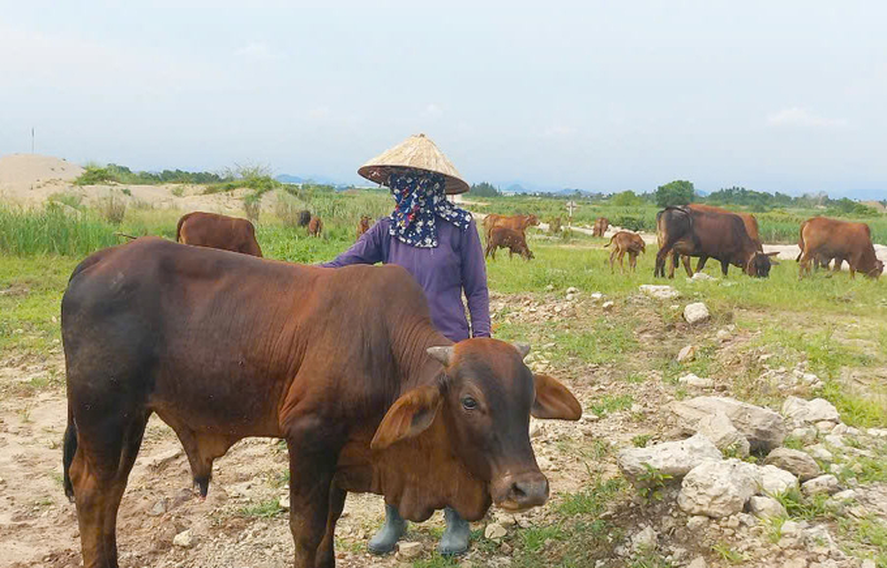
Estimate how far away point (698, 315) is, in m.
8.40
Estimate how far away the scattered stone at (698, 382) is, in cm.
648.4
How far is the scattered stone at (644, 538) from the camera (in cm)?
364.8
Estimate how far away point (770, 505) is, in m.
3.59
